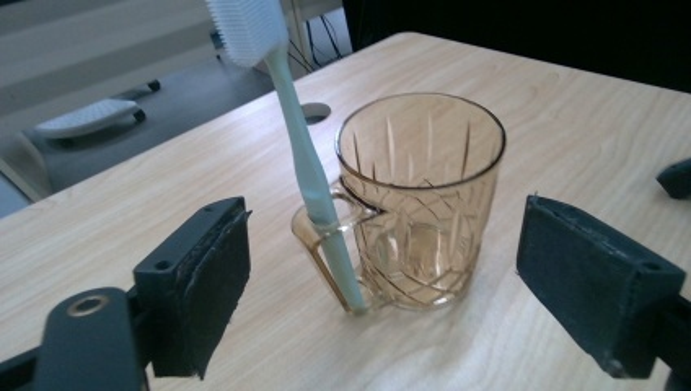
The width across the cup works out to 7 centimetres.
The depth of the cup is 14 centimetres.
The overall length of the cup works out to 12 centimetres.
